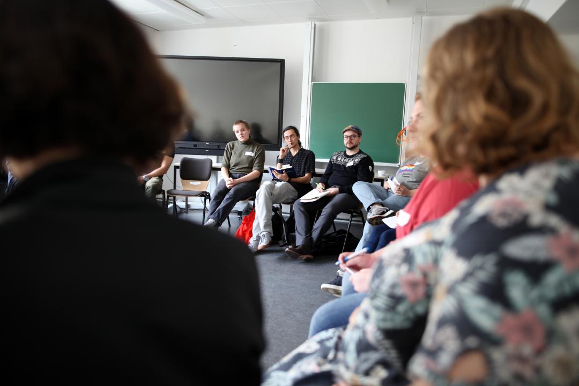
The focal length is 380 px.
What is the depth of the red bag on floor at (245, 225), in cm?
397.9
